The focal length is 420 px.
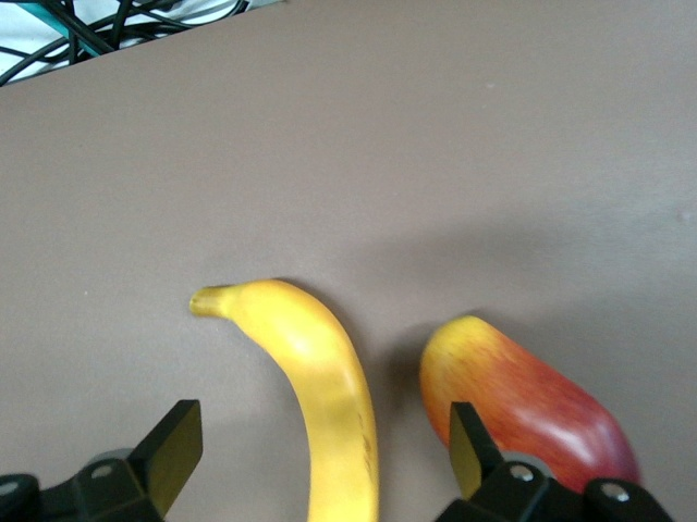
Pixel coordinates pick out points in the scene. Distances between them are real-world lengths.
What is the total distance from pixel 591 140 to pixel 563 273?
78mm

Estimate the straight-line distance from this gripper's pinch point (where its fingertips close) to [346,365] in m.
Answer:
0.052

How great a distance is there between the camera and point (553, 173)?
0.240 m

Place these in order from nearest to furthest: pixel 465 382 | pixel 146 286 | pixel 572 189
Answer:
pixel 465 382 < pixel 572 189 < pixel 146 286

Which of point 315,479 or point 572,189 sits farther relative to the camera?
point 572,189

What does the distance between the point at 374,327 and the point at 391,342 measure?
0.013 metres

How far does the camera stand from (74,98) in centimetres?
27.1

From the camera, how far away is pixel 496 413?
0.607ft

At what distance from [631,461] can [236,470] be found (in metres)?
0.206

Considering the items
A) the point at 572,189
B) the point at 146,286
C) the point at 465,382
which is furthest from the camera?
the point at 146,286

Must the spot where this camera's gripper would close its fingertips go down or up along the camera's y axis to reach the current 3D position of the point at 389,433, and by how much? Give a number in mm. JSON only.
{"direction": "down", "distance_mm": 34}

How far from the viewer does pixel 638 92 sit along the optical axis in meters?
0.239

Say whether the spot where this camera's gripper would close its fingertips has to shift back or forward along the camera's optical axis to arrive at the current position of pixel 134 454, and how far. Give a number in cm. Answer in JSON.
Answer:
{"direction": "back", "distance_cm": 4.8}

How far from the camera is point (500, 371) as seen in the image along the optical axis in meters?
0.191

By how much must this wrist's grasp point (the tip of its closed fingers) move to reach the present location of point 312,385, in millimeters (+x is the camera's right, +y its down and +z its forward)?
(-10, -2, 47)

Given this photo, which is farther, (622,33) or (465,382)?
(622,33)

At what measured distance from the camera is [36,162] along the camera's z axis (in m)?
0.271

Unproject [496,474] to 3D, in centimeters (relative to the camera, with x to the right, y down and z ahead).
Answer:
(3.7, 5.3, 10.6)

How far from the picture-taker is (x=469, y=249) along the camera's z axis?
0.242m

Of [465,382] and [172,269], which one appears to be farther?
[172,269]

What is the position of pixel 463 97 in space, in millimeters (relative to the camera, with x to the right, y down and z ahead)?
(66, -100, 248)

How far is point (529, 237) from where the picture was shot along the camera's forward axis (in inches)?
9.43

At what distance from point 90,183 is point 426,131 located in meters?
0.213

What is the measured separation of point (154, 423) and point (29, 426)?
0.265 ft

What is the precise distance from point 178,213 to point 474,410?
207 mm

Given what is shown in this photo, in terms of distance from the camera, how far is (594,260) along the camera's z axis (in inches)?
9.27

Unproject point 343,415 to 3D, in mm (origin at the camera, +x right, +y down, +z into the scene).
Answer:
(-4, 75, 209)
